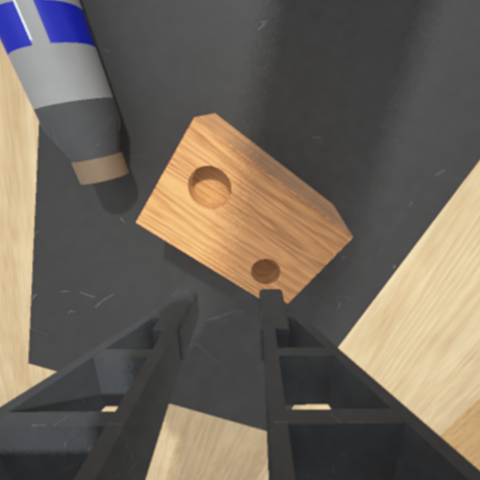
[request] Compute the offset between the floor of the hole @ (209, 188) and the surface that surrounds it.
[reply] 0.01 m
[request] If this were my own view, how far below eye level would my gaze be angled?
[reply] 65 deg
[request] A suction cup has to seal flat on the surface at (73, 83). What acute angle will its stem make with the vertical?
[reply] 39 deg
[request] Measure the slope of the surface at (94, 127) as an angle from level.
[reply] 48 deg
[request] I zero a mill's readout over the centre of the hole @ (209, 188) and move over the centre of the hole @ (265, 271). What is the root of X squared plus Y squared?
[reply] 0.06 m
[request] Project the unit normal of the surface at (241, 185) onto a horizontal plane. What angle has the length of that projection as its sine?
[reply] 0 deg
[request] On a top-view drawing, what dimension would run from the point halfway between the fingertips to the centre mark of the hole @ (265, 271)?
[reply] 0.03 m
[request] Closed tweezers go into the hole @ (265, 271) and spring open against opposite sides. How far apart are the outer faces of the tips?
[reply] 0.02 m
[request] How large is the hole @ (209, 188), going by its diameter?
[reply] 0.02 m
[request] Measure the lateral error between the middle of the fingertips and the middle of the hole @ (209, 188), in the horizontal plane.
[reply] 0.03 m
